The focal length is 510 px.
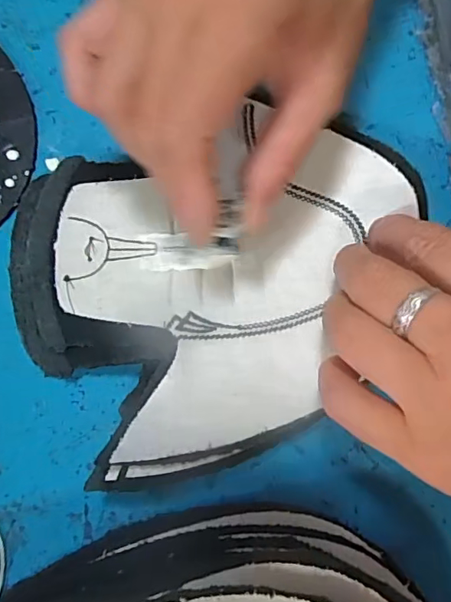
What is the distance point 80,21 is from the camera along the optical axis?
182 mm

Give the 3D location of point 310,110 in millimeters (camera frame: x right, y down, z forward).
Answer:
(29, -66, 179)

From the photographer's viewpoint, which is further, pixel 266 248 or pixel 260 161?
pixel 266 248

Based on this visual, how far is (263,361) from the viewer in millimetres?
211

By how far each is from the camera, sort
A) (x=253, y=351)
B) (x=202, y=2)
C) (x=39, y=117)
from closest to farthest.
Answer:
(x=202, y=2) → (x=253, y=351) → (x=39, y=117)

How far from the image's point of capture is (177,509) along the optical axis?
20.7 centimetres

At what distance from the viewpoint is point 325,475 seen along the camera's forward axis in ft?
0.69

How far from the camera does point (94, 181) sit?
230 mm

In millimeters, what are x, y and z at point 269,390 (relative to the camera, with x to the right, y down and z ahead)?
(18, 37, 208)

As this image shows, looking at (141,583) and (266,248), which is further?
(266,248)

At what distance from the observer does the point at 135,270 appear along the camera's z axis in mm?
222

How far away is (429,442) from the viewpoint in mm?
151

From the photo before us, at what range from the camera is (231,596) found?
0.17m

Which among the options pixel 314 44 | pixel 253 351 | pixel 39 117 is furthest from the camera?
pixel 39 117

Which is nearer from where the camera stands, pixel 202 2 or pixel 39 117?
pixel 202 2

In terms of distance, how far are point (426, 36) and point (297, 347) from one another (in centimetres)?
17.2

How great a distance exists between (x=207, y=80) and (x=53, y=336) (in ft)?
0.41

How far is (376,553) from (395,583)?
0.041 feet

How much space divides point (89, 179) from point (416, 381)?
0.16m

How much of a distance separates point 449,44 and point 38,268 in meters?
0.55

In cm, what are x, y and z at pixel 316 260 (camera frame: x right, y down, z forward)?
(4.0, -1.7, 22.2)

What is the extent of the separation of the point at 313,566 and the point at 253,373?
7.4 cm

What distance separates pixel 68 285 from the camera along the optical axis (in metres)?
0.22
